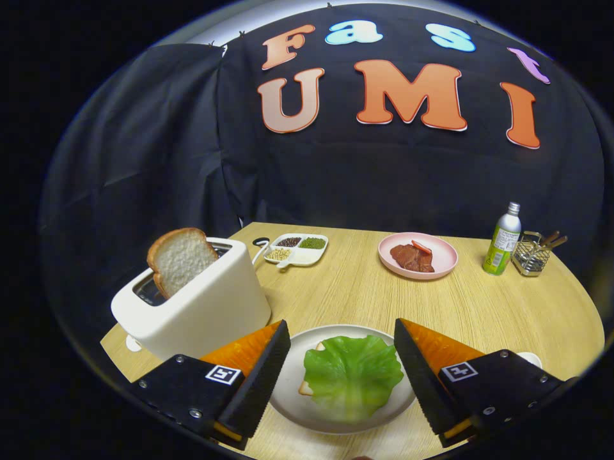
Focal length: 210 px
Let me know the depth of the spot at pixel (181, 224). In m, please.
0.854 metres
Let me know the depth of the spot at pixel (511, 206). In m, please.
0.288 metres
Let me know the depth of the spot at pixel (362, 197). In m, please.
0.754 metres
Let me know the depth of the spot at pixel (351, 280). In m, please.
0.439 metres
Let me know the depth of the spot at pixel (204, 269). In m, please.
0.247 metres
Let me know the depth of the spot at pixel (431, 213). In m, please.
0.647 metres
